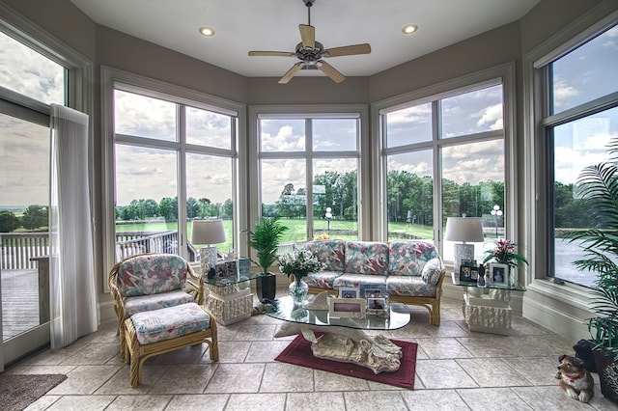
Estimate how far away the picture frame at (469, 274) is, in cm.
345.9
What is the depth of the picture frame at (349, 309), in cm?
282.0
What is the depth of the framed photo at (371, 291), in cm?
297.5
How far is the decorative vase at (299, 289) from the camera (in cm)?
320.5
